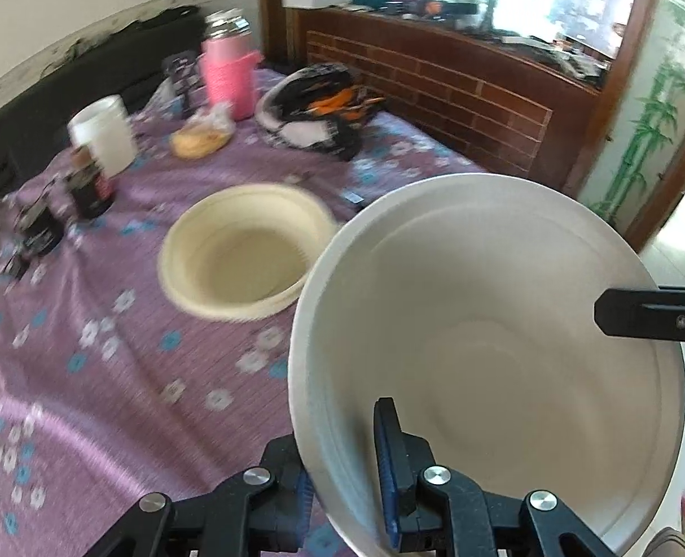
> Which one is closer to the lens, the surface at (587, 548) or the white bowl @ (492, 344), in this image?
The surface at (587, 548).
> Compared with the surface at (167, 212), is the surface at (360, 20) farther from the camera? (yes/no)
Yes.
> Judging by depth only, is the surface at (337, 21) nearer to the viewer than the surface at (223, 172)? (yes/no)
No.
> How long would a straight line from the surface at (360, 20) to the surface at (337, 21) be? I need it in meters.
0.134 m.
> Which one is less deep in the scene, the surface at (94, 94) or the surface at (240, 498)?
The surface at (240, 498).
